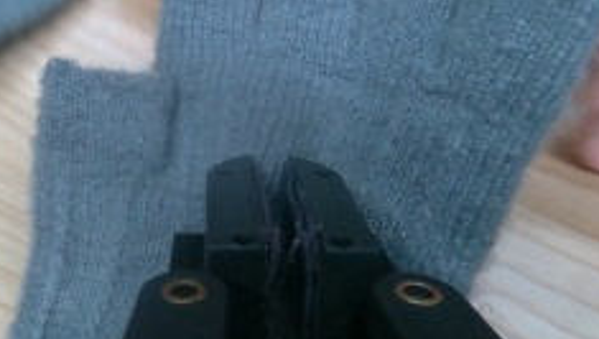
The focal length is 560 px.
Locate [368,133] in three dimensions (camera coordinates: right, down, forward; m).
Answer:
(0.012, -0.006, 0.103)

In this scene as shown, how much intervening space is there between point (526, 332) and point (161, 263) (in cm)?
10.0

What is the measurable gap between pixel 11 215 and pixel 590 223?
16.1cm

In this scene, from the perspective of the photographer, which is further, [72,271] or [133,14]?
[133,14]

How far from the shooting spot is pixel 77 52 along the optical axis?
0.551 ft

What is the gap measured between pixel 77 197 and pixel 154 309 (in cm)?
5.1

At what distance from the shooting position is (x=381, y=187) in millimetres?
101

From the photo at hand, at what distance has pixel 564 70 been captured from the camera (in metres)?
0.098

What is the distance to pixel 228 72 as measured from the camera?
0.114 metres

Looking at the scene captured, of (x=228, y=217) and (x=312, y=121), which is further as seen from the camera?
(x=312, y=121)

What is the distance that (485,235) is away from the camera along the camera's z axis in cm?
10.4

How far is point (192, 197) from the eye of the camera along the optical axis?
104 mm

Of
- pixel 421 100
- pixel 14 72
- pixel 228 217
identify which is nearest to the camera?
pixel 228 217

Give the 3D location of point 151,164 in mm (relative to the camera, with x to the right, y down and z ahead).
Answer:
(-29, -1, 106)

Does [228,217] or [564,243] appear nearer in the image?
[228,217]

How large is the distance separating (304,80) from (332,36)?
10mm

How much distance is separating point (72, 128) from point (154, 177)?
1.9cm

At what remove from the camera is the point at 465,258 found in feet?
0.342

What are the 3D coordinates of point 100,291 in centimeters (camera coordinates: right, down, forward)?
(-3.9, 2.4, 10.4)

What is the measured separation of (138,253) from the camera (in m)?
0.104

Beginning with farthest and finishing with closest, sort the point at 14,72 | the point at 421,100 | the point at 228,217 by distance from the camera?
1. the point at 14,72
2. the point at 421,100
3. the point at 228,217

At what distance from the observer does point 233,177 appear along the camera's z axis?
9.5 cm

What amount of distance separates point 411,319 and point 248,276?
21mm
